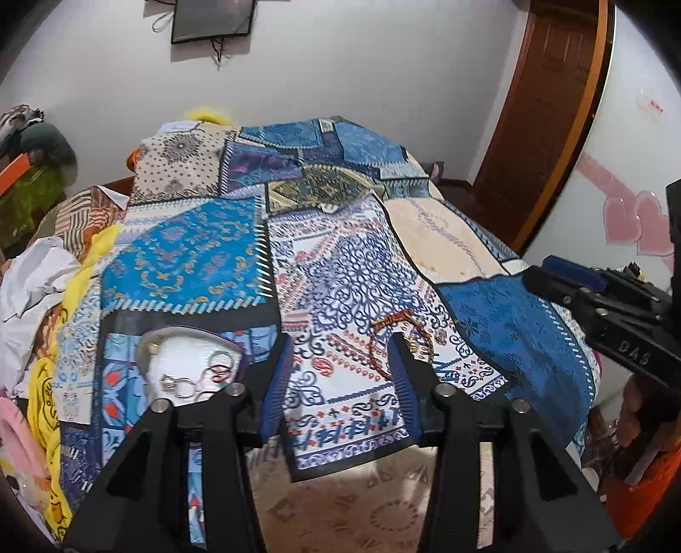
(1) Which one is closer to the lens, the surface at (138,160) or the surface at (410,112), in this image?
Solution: The surface at (138,160), by the look of it.
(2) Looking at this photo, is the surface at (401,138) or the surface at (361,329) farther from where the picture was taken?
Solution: It's the surface at (401,138).
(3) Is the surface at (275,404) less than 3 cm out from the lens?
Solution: No.
